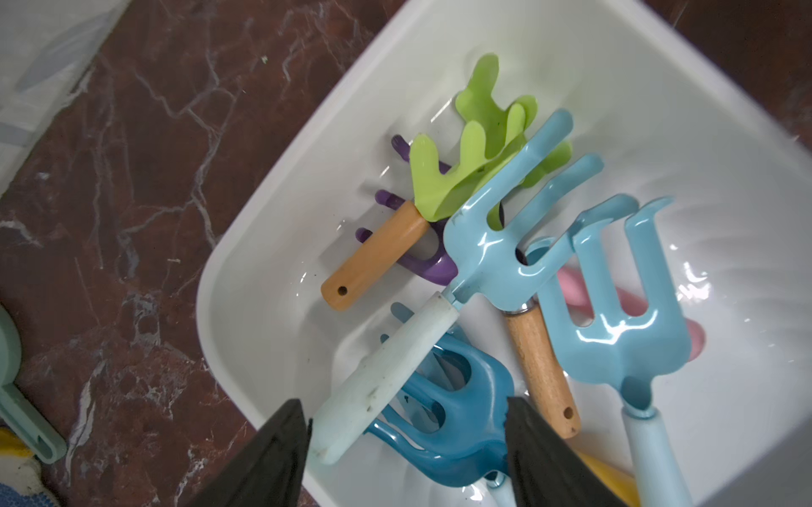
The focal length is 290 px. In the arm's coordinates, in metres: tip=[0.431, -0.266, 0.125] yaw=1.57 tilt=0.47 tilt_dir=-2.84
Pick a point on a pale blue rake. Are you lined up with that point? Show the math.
Pale blue rake: pixel (422, 336)
Going straight down, the gripper lands at: (420, 350)
Error right in the picture ≈ 0.001 m
Error up in the picture ≈ 0.007 m
Picture right, in the arm's axes = (cos(yaw), sin(yaw)) = (cos(1.57), sin(1.57)) = (0.001, 1.000)
Picture up, in the arm's axes = (-sin(yaw), cos(yaw)) = (-1.000, 0.001)
Move = error right · picture right + error up · picture up = 0.001 · (0.001, 1.000) + 0.007 · (-1.000, 0.001) = (-0.007, 0.001) m
New position = tip + move = (0.431, -0.266) + (-0.007, 0.001) = (0.424, -0.265) m
Distance to move = √((-0.007)² + 0.001²) = 0.007 m
Lined up (within 0.02 m)? 0.007 < 0.02, so yes
